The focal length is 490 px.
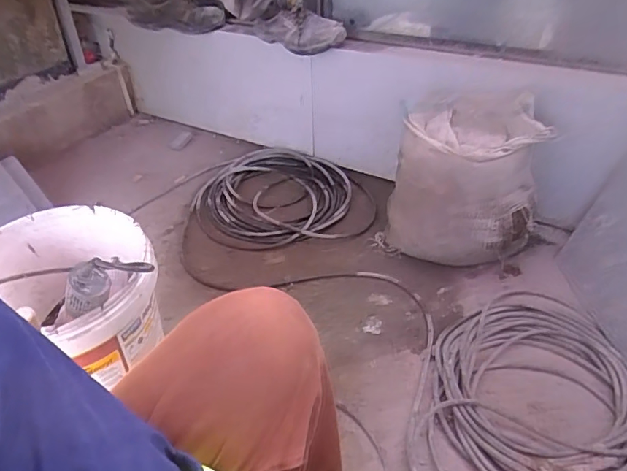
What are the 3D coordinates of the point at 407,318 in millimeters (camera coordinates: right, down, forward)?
(191, 172, 1033)

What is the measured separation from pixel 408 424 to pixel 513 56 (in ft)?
2.820

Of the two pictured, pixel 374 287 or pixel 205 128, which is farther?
pixel 205 128

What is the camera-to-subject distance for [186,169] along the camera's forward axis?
150.4 centimetres

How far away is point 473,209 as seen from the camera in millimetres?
1057

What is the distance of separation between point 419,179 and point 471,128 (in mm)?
156

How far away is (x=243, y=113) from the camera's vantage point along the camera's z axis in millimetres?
1618

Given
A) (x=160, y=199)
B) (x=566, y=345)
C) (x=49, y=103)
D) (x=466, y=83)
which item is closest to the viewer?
(x=566, y=345)

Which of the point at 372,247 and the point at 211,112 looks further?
the point at 211,112

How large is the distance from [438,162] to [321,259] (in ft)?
1.112

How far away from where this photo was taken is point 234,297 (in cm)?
36.3

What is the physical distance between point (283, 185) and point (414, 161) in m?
0.448

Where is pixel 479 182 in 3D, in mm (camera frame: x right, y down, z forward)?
(332, -107, 1038)

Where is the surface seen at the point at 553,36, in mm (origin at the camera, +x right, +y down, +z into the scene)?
(521, -435, 1155)

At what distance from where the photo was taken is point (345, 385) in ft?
2.975

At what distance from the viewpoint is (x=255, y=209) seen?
1.321m

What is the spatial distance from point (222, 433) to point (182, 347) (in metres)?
0.063

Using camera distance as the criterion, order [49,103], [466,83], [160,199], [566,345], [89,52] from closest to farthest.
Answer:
[566,345], [466,83], [160,199], [49,103], [89,52]

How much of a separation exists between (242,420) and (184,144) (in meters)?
1.470

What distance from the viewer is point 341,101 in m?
1.393

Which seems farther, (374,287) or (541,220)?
(541,220)

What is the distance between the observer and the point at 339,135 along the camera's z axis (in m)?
1.502

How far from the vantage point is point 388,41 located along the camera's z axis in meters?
1.267
